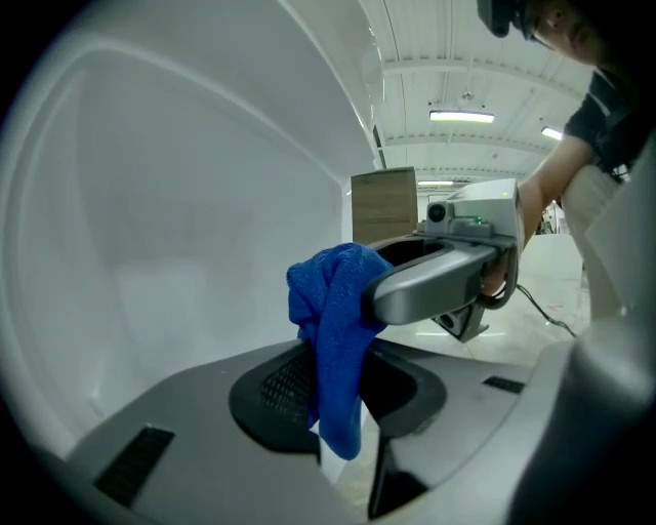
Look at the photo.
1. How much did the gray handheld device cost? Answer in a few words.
Can't tell from the photo.
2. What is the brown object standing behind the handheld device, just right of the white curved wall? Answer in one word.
Box
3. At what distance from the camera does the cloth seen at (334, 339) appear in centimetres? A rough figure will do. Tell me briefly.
Looks like 8cm.
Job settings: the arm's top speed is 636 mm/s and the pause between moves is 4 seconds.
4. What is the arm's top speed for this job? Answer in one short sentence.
The arm's top speed is 636 mm/s.
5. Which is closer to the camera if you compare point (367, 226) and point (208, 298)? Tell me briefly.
Going with point (208, 298).
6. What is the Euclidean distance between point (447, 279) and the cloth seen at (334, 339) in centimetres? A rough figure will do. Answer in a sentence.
I get 7cm.
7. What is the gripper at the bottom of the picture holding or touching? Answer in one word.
Cloth
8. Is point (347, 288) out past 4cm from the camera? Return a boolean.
true
